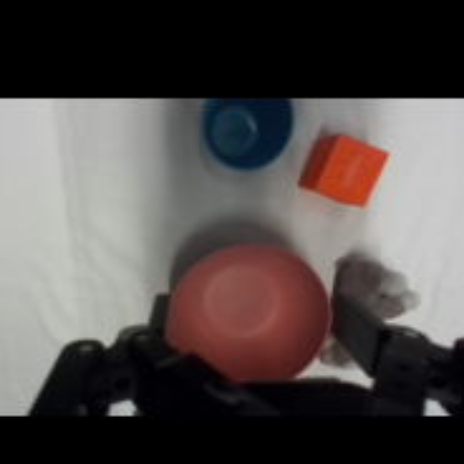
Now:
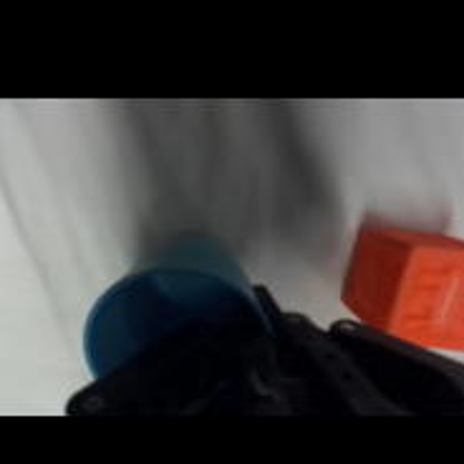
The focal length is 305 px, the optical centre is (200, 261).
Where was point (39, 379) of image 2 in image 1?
[95, 200]
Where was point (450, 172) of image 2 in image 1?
[370, 118]
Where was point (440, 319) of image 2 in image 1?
[346, 181]
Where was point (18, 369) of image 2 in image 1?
[83, 189]
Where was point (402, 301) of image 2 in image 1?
[329, 166]
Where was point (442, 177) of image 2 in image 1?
[366, 120]
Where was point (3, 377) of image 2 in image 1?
[71, 193]
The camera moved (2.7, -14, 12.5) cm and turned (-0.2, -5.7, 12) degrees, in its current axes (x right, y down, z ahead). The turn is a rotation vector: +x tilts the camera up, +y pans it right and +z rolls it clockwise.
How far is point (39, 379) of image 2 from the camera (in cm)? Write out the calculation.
Same point in image 1: (95, 200)
Lens distortion: small
Without the rotation = (95, 200) rotated by (0.2, 5.7, -12) degrees = (118, 220)
Disparity in y = 220 - 379 = -159 px
Pixels from centre = 220 - 261 = -41 px
Depth = (focal length · move down - pixels from centre · move ahead) / disparity = (305 · (-14) - (-41) · 12.5) / (-159) = (-4270 - (-512.5)) / (-159) = -3757.5 / (-159) = 23.6 cm
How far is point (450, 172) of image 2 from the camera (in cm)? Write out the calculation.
Same point in image 1: (370, 118)
Lens distortion: small
Without the rotation = (370, 118) rotated by (0.2, 5.7, -12) degrees = (376, 71)
Disparity in y = 71 - 172 = -101 px
Pixels from centre = 71 - 261 = -190 px
Depth = (focal length · move down - pixels from centre · move ahead) / disparity = (305 · (-14) - (-190) · 12.5) / (-101) = (-4270 - (-2375)) / (-101) = -1895 / (-101) = 18.8 cm
